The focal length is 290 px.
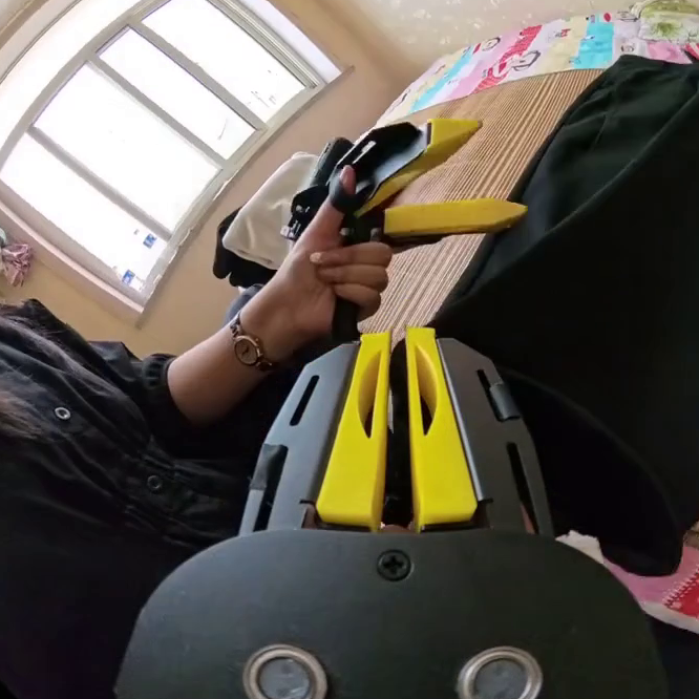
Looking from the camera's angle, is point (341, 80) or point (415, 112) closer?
point (415, 112)

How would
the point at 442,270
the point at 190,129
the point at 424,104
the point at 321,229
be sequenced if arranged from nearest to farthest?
the point at 321,229 < the point at 442,270 < the point at 424,104 < the point at 190,129

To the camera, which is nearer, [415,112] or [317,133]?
[415,112]

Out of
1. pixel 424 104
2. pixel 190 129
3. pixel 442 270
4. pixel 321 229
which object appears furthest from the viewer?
pixel 190 129

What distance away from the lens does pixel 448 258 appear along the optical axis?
371 mm

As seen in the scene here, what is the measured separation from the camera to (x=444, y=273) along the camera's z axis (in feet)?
1.200

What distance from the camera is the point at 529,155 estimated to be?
346 millimetres

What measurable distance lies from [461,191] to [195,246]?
1.311 meters

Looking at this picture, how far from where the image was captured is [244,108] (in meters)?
1.266

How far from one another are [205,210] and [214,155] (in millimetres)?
334

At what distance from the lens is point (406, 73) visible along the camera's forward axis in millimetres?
1277

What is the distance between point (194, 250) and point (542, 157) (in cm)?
145.3

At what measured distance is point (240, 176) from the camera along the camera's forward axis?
127.7 centimetres

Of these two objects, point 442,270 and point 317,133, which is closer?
point 442,270

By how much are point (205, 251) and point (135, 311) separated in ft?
1.527

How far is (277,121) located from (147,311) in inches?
47.56

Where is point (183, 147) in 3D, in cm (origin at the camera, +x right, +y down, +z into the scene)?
(-92.1, -103.3, 122.0)

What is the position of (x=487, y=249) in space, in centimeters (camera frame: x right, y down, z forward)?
(16.3, -12.1, 31.5)

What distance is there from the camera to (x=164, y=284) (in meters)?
1.303

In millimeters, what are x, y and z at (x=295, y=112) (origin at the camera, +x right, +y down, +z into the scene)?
(-331, -1231, 1256)

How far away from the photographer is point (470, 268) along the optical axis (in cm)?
32.4

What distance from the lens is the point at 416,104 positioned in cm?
85.1

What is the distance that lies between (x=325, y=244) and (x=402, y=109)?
112.7 centimetres
